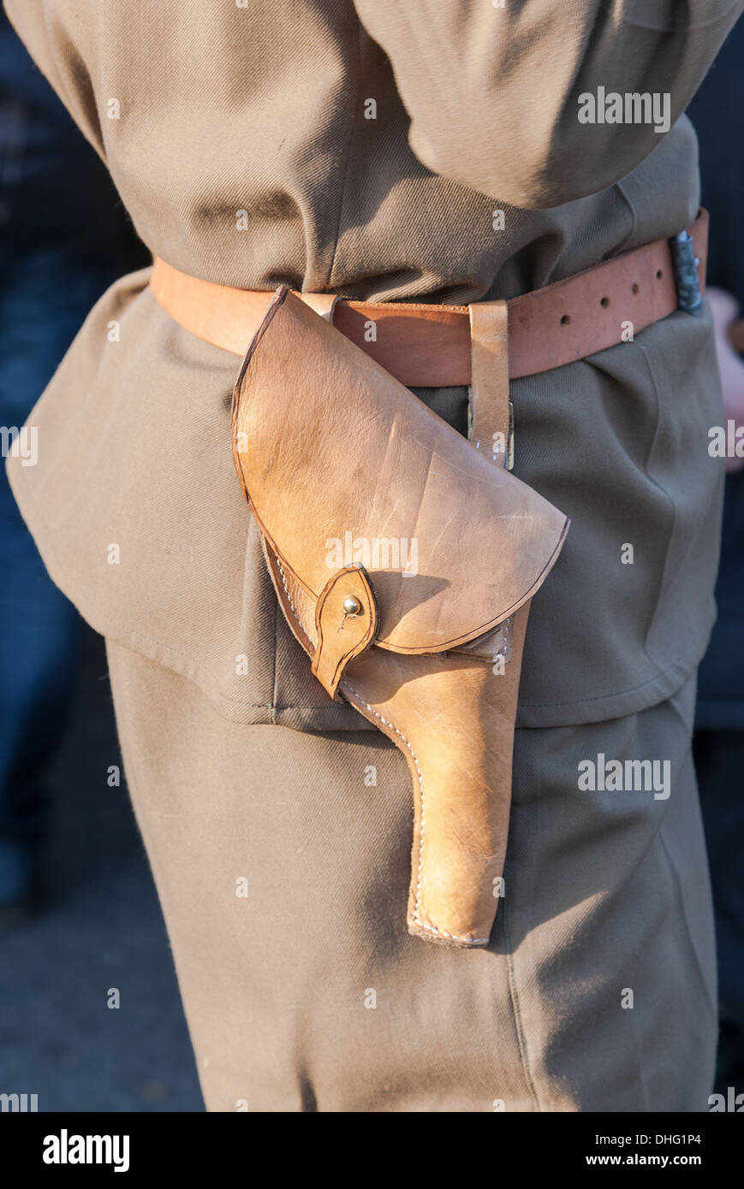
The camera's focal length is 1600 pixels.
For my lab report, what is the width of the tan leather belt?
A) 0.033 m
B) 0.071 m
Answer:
A)
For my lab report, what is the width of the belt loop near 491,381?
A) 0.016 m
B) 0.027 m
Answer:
A)
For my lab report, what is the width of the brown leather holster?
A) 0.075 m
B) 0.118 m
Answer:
B)
